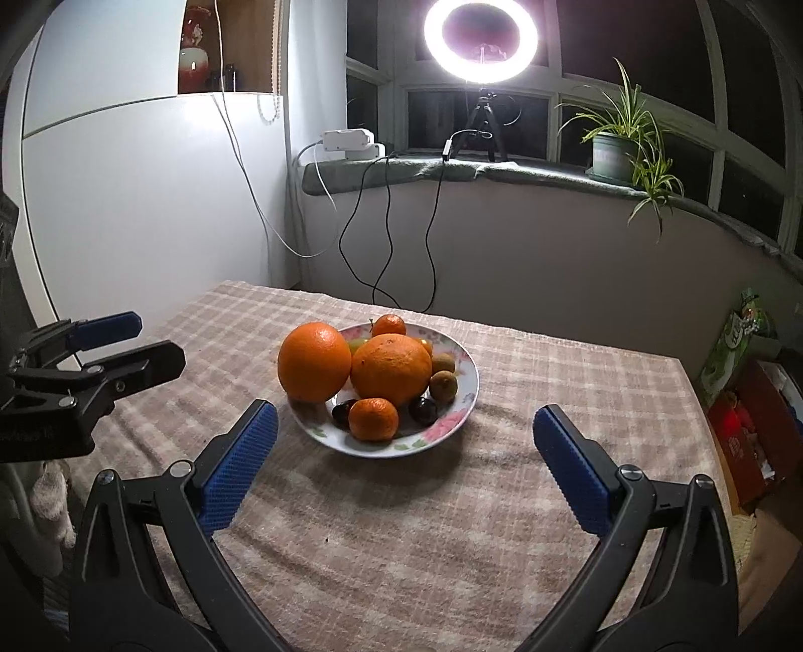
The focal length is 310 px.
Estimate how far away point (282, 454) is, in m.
0.234
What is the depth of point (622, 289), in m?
0.558
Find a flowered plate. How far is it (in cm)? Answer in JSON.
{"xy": [313, 420], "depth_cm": 24.4}
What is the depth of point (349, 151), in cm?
65.8
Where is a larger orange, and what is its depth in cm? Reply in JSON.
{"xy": [313, 367], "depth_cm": 23.2}
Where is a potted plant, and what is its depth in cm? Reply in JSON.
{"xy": [623, 128], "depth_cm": 44.3}
